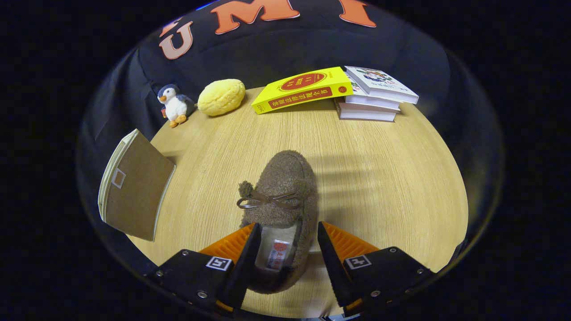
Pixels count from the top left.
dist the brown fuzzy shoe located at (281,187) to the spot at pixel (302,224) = 51 mm.
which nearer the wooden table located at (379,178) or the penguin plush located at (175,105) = The wooden table.
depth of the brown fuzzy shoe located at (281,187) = 160 mm.
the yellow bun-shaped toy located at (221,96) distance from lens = 359 mm.
